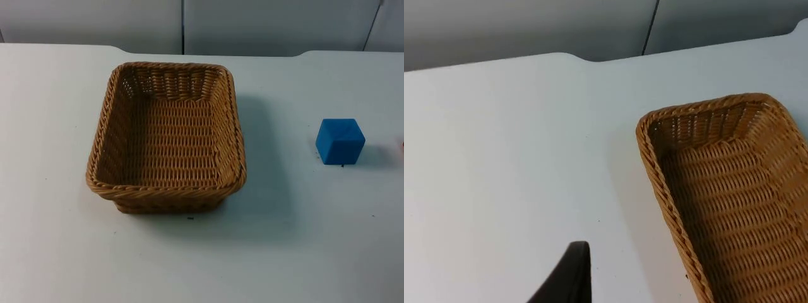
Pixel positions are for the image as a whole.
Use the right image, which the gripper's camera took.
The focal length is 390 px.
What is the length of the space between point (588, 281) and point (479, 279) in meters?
0.295

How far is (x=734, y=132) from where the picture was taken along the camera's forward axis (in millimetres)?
511

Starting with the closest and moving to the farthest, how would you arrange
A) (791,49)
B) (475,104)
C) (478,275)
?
(478,275) → (475,104) → (791,49)

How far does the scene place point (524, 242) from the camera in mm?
423

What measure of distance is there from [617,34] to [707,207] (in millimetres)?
318

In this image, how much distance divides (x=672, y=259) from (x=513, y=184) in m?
0.202

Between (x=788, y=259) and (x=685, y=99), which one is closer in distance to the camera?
(x=788, y=259)

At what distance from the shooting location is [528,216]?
0.438 m

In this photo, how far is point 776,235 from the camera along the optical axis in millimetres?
454

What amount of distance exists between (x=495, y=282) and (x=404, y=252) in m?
0.100

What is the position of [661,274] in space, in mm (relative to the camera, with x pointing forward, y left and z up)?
(424, -58, -126)

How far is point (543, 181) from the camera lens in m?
0.461

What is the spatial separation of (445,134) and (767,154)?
1.326 feet

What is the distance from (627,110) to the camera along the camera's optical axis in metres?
0.529

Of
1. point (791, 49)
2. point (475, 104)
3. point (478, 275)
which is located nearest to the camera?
point (478, 275)

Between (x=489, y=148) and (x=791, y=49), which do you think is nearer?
(x=489, y=148)

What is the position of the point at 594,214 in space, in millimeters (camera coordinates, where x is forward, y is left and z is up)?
(448, 15, -65)

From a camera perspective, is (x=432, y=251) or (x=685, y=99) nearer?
(x=432, y=251)

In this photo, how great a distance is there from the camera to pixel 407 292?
1.265ft

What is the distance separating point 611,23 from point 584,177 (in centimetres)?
26.4

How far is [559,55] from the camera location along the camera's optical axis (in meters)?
0.563

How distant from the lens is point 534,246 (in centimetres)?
42.2

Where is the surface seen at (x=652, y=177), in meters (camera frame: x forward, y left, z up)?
(0.428, -0.049, -0.021)
